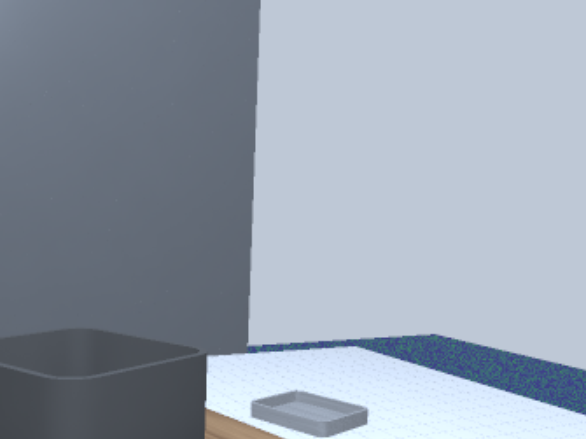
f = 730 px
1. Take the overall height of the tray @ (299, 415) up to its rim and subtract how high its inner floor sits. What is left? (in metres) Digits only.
0.008
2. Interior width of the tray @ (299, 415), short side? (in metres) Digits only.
0.051
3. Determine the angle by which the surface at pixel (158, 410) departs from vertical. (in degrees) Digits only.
0
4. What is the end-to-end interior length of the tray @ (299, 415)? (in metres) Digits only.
0.063
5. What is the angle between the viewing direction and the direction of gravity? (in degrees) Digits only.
89
